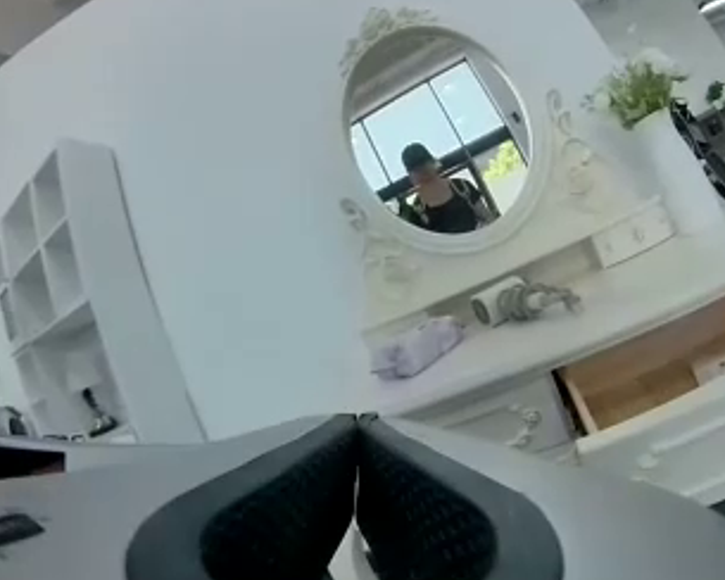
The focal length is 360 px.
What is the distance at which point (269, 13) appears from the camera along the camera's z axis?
0.91 m

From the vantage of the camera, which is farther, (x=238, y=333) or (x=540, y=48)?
(x=238, y=333)

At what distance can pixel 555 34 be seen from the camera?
66.9 cm

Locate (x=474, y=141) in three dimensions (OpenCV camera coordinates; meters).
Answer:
(0.275, -0.356, 0.802)

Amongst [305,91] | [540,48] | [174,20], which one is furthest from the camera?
[174,20]

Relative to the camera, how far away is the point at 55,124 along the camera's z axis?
4.535 ft

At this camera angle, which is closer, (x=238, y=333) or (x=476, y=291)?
(x=476, y=291)

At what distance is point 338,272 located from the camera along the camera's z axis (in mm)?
955

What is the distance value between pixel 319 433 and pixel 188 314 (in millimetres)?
1233

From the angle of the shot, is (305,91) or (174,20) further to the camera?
(174,20)

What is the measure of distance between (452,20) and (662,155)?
0.59 m

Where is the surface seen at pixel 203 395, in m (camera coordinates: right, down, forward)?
(-0.562, 0.388, 1.221)

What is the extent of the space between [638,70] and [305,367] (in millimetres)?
1052

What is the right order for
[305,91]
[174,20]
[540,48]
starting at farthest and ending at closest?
[174,20] → [305,91] → [540,48]

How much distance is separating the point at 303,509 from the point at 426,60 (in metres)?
0.97

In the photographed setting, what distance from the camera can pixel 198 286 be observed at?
114.9 cm

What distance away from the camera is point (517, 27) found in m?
0.69

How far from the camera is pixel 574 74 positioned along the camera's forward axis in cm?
67.3

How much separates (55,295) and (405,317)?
1.30 m

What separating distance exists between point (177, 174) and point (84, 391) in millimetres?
1044

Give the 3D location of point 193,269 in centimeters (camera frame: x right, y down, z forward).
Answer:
(-57.0, -5.8, 114.9)

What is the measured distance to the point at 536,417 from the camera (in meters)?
0.47

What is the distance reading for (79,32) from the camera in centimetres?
127.5
